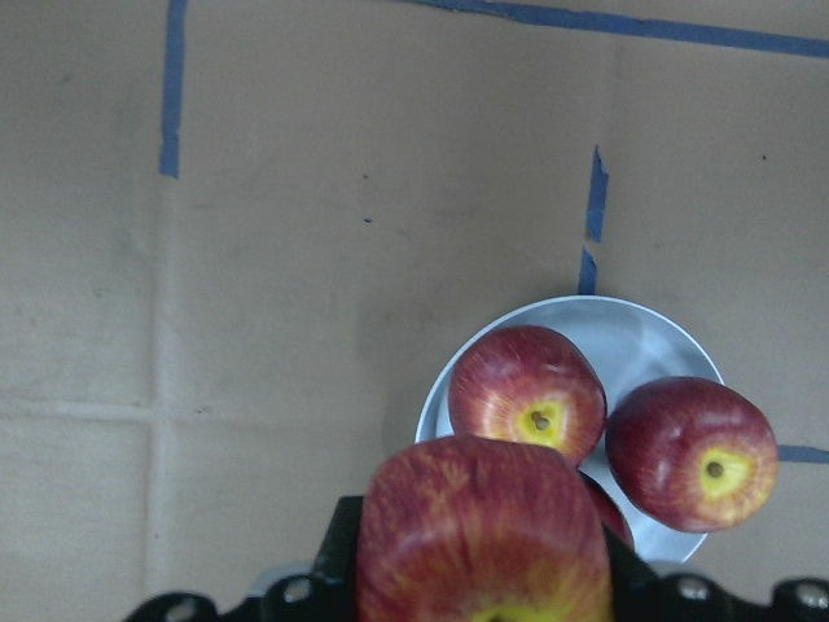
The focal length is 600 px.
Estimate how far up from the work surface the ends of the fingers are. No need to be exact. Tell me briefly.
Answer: The drop is 186 mm.
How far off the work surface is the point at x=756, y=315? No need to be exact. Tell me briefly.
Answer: It's 0 mm up.
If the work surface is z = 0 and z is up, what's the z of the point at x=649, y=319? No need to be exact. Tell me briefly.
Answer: It's 18 mm up.
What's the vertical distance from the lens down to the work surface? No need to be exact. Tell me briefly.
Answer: The camera is at 337 mm.
